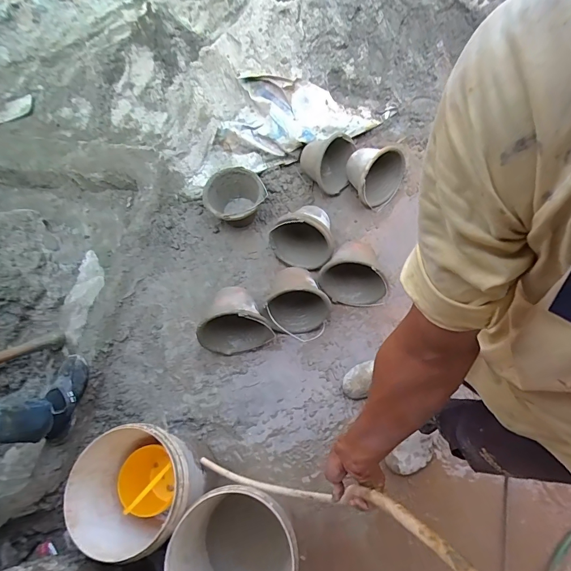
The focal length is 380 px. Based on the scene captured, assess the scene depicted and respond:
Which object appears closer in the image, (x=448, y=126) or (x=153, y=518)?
(x=448, y=126)

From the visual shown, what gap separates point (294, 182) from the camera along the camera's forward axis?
1681 mm

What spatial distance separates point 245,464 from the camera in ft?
4.182

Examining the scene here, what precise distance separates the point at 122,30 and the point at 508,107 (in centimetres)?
261.5

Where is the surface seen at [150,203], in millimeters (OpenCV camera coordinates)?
(-565, -345, 1591)

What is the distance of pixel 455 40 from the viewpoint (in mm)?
1873

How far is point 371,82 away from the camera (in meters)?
1.787

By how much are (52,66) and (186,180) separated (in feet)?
3.979

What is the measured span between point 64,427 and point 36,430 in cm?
9.3

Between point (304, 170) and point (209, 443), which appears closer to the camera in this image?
point (209, 443)

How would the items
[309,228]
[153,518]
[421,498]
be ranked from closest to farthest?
[153,518] → [421,498] → [309,228]

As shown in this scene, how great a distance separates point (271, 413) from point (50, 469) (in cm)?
71.0

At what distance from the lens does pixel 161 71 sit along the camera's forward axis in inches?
76.43

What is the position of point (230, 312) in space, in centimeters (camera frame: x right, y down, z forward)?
(-18.3, 8.9, 126.0)

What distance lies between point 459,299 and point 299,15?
1.798 m

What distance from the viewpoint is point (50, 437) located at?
119.3cm

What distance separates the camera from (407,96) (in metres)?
1.809

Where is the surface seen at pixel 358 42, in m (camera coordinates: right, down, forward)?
(0.334, -1.117, 1.746)

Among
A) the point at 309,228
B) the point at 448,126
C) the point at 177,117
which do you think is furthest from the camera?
the point at 177,117

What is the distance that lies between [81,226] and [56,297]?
368 mm

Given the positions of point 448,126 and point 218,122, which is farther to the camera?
point 218,122

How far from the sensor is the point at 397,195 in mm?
1633

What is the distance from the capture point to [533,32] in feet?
0.573
